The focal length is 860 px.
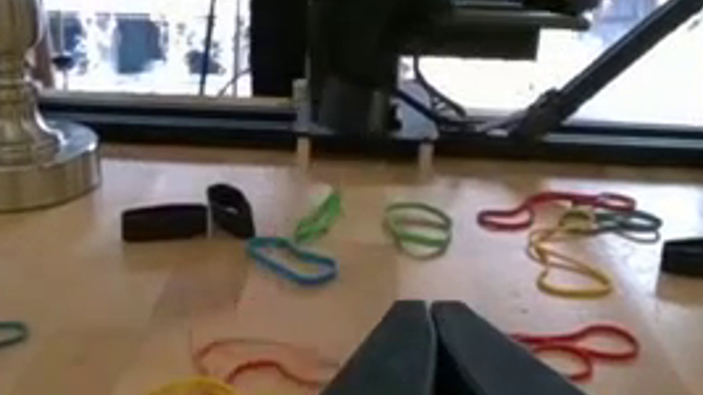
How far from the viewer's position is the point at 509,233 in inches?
23.94

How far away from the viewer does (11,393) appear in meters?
0.398

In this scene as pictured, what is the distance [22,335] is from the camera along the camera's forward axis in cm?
44.7

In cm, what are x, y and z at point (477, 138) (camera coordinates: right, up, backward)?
(11.1, 5.2, -75.9)

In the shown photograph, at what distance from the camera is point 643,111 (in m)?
0.860

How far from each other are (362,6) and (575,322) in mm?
230

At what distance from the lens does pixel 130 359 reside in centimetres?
43.0

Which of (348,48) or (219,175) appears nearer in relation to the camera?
(348,48)

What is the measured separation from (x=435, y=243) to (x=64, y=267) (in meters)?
0.243

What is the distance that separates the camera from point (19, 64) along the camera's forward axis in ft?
2.024

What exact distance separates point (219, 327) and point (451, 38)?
0.656 ft

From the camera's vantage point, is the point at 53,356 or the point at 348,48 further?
the point at 53,356

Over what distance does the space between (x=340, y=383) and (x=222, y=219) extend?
0.515 m

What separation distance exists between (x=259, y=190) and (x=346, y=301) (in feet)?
0.608

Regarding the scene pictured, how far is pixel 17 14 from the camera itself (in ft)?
1.953

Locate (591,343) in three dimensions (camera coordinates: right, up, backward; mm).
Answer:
(130, -80, -470)

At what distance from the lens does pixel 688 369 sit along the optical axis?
44.9 cm

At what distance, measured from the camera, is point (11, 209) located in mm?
602

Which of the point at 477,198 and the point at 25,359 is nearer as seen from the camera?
the point at 25,359

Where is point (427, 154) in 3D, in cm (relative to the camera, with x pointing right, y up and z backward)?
(6.5, 3.8, -73.9)

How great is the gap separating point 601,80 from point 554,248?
19.3 cm

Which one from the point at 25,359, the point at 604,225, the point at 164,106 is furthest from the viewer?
the point at 164,106

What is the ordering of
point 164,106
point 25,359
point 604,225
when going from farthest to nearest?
point 164,106
point 604,225
point 25,359
